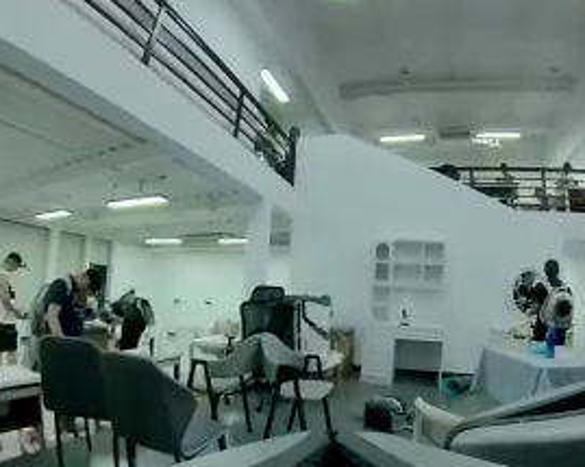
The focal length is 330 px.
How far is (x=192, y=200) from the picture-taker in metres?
6.040

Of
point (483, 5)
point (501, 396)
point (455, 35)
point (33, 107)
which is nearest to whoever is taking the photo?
point (501, 396)

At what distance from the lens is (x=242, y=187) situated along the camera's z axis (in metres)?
4.674

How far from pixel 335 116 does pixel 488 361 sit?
7.633 m

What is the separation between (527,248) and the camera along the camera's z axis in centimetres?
450.7

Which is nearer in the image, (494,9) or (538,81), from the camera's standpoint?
(494,9)

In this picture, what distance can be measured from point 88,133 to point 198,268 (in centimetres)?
538.3

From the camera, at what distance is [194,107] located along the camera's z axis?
11.610 ft

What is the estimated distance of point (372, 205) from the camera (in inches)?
213.69

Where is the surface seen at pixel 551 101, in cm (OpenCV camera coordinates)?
(674.2, -371.0, 703.4)

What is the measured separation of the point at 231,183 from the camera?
4531mm

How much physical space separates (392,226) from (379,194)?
61.7 centimetres

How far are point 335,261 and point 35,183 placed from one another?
16.633ft

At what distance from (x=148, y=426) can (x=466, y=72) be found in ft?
29.836

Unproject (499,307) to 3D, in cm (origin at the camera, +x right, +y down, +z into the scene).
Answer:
(315.0, 109.5, 438.3)

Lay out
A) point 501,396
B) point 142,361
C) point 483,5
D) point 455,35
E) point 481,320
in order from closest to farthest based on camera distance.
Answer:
point 142,361, point 501,396, point 481,320, point 483,5, point 455,35

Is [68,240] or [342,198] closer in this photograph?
[342,198]

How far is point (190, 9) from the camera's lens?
380.2 cm

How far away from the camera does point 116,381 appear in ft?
4.403

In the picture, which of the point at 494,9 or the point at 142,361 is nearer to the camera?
the point at 142,361

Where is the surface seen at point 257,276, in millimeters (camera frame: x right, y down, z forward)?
(-523, 641, 4871)

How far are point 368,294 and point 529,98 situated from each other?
23.236ft

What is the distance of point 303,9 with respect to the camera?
6.174 meters
